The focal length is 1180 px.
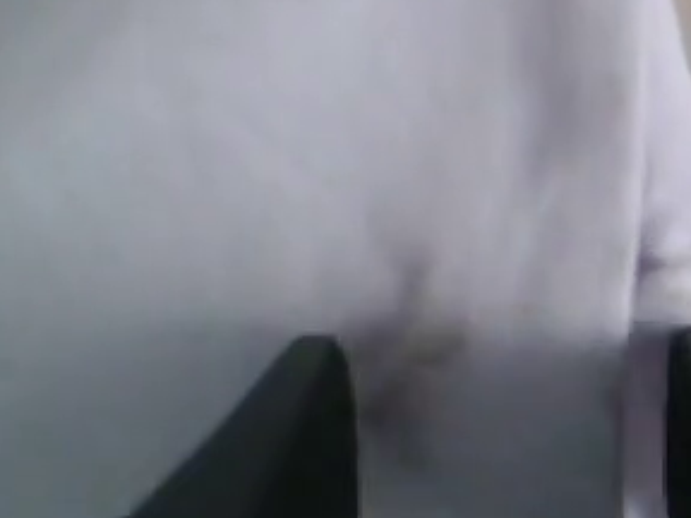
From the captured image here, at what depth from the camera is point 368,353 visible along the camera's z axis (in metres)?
0.14

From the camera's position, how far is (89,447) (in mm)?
154

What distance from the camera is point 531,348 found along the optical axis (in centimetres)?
13.3

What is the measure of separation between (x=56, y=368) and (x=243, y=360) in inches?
0.94

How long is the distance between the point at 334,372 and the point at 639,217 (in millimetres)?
39

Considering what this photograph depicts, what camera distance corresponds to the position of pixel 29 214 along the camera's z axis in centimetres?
14.8

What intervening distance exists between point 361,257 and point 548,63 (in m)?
0.03

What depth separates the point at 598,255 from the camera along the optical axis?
128mm

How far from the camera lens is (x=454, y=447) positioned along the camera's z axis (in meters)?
0.14

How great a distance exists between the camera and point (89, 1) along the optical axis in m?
0.14

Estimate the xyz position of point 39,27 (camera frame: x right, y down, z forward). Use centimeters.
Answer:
(-3.6, -2.8, 14.7)

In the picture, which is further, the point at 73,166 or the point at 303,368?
the point at 73,166

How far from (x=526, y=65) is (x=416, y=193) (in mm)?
19

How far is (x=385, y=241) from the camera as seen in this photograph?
5.38 inches

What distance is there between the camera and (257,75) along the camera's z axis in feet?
0.45

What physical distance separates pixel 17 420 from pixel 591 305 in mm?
73

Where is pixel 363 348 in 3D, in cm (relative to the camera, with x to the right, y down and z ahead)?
(0.2, 1.0, 14.0)

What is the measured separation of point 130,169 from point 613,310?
0.192 feet

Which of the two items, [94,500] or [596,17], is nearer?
[596,17]

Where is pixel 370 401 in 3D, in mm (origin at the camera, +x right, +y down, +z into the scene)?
(3, 16, 142)
